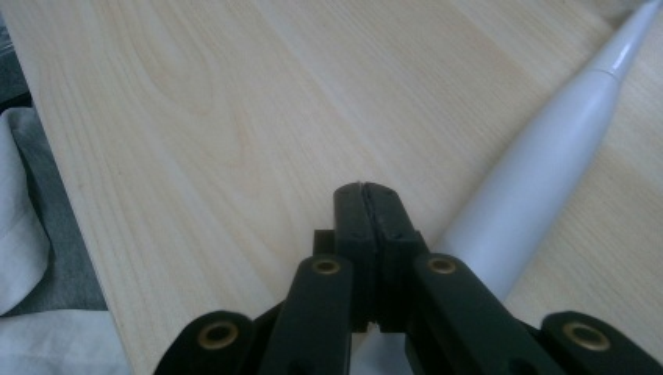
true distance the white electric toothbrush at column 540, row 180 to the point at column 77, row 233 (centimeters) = 26
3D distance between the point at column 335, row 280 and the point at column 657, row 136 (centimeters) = 15
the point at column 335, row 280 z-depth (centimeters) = 7
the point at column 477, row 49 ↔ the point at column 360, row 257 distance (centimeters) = 13
